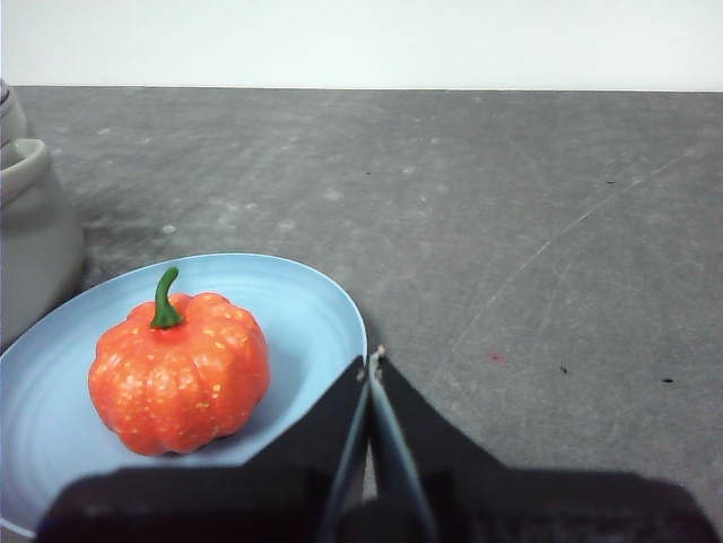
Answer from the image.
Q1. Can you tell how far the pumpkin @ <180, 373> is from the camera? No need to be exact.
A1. 22 cm

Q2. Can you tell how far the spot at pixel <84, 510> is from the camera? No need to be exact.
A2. 5 cm

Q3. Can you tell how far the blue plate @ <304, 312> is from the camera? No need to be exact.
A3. 33 cm

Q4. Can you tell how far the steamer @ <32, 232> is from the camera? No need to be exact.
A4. 29 cm

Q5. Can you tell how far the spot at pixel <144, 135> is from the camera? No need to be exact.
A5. 63 cm

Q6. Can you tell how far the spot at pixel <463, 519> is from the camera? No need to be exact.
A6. 5 cm

